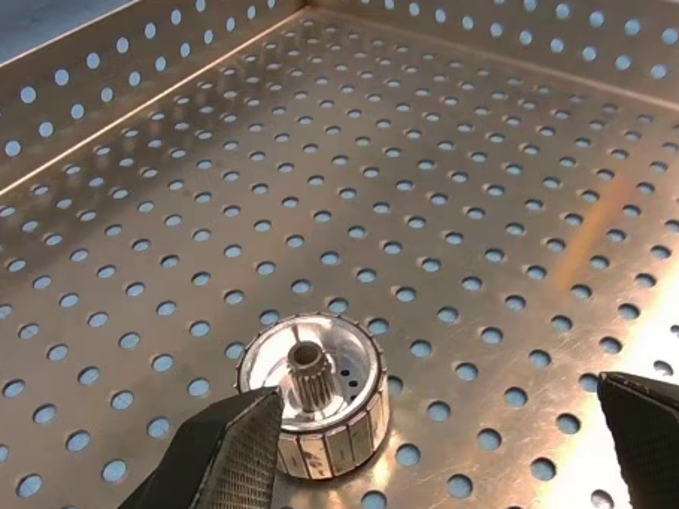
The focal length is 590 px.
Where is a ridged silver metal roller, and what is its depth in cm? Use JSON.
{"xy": [320, 358], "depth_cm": 13.8}
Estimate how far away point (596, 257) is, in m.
0.214
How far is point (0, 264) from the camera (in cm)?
21.7
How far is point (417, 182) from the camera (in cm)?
24.1
